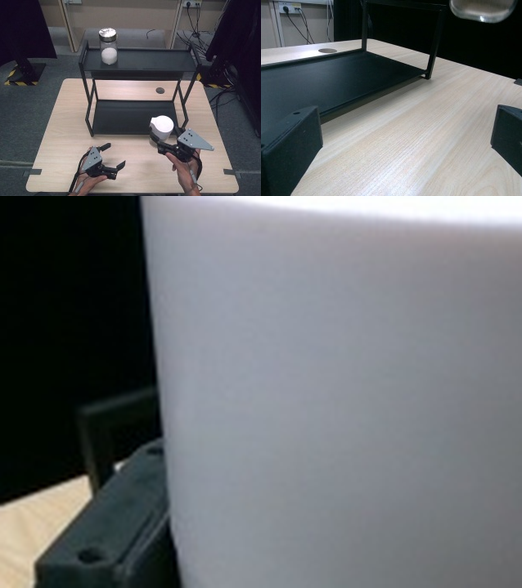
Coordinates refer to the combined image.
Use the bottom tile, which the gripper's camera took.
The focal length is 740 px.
- I want to know how far the surface at (x=520, y=313) is from the camera.
[1] 0.04m [2] 0.02m [3] 0.08m [4] 0.01m
- 1
- What's the depth to the surface at (x=483, y=200)?
[1] 0.02m [2] 0.01m [3] 0.04m
- 3
- What's the 3D distance the surface at (x=79, y=300) to the surface at (x=520, y=313)?
[1] 0.40m [2] 1.33m [3] 0.73m
- 2
- Is the surface at (x=154, y=531) nearer to the point the photo was taken from than the surface at (x=32, y=347)?
[1] No [2] Yes
- 2
- Where along the depth axis is the surface at (x=79, y=300), counting from the camera?
[1] 9.01m [2] 2.52m [3] 1.33m [4] 4.76m
- 3
- Next, the distance between the surface at (x=22, y=385) and the surface at (x=22, y=368).
- 0.03m
- In this picture, how far from the camera is the surface at (x=22, y=385)?
[1] 2.32m [2] 1.29m
- 2
- How far from the camera would you say the surface at (x=22, y=368) is?
[1] 0.60m [2] 1.28m
- 2
